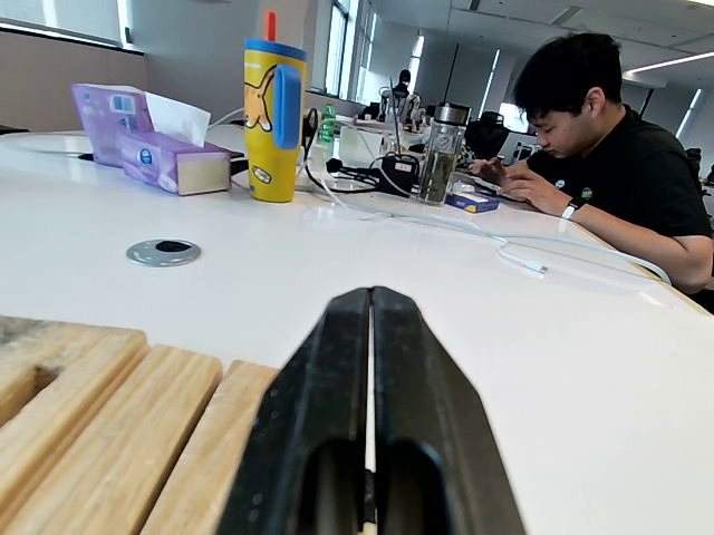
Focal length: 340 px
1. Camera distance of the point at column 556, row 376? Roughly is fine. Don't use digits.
Twenty-four centimetres.
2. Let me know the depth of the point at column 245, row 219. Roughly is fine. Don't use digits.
Forty-three centimetres.
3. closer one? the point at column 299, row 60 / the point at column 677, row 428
The point at column 677, row 428.
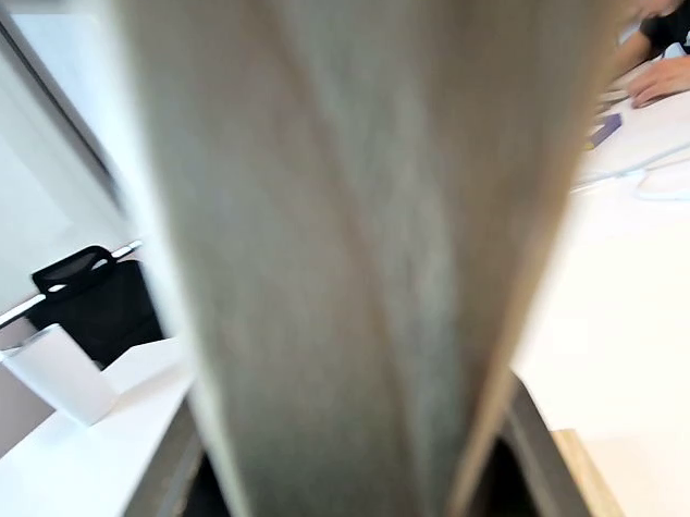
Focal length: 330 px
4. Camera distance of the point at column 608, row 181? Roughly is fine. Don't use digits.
Forty-five centimetres.
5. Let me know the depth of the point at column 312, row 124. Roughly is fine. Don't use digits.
Four centimetres.
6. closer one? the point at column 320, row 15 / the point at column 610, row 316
The point at column 320, row 15.
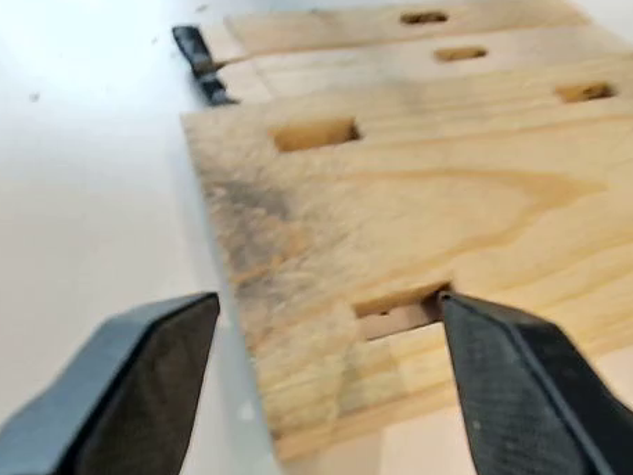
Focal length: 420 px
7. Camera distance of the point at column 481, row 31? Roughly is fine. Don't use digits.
Twenty-four centimetres.
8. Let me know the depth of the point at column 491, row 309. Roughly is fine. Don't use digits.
Eight centimetres.
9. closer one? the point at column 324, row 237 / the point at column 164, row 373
The point at column 164, row 373.
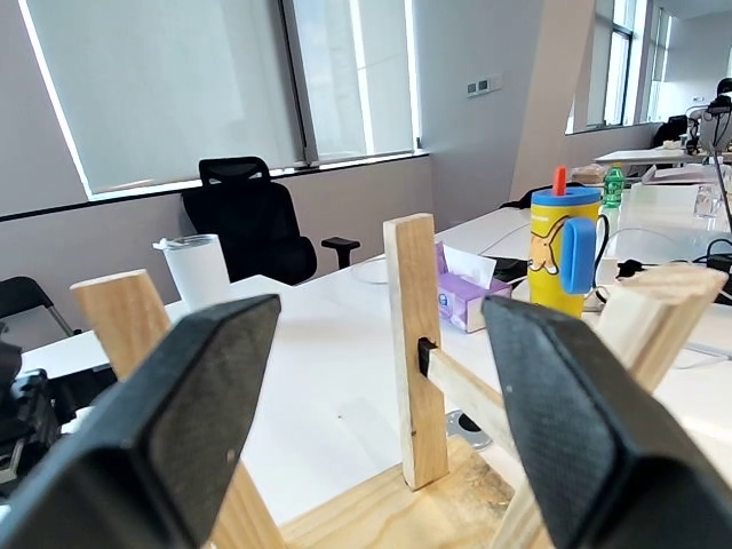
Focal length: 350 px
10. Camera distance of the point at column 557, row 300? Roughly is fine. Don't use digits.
Forty-nine centimetres.
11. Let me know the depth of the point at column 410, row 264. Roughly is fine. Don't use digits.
Twenty-five centimetres.
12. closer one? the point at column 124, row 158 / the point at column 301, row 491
The point at column 301, row 491.
